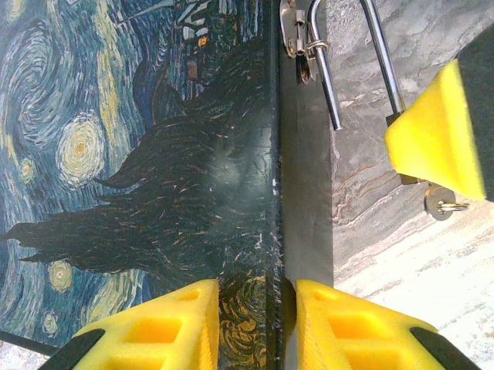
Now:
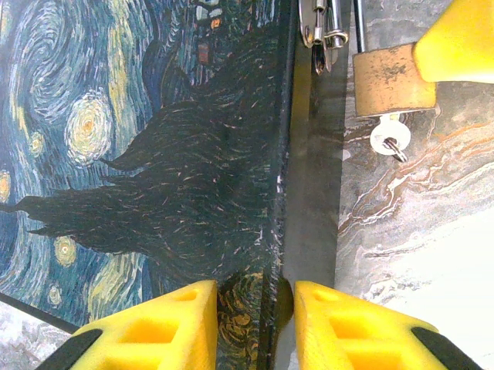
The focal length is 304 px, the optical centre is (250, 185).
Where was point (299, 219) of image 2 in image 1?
moved
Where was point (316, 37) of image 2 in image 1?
moved
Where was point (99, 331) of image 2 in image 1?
on the gripper
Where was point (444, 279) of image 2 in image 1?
hidden
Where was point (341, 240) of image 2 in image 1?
hidden
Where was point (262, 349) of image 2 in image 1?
moved
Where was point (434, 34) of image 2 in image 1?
moved
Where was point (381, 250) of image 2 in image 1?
hidden
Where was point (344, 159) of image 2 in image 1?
hidden
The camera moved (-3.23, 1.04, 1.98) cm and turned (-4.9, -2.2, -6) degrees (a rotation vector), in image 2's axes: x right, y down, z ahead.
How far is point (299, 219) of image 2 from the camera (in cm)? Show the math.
Same point in image 1: it moved, so can't triangulate
Depth ≈ 9.8 cm
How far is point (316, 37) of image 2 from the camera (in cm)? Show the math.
Same point in image 1: it moved, so can't triangulate
Depth ≈ 9.6 cm
